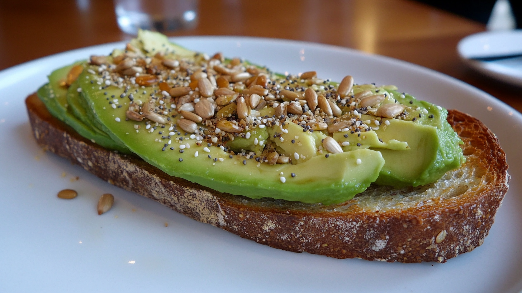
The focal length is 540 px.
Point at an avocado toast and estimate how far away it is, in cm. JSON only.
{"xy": [280, 206], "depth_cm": 19.8}
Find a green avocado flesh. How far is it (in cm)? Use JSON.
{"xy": [254, 140], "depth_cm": 19.5}
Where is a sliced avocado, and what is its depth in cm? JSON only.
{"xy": [233, 169], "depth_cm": 18.5}
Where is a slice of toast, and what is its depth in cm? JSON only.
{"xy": [321, 226], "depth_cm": 19.1}
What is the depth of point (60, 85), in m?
0.247
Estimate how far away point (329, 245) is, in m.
0.194
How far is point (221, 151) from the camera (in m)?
0.192
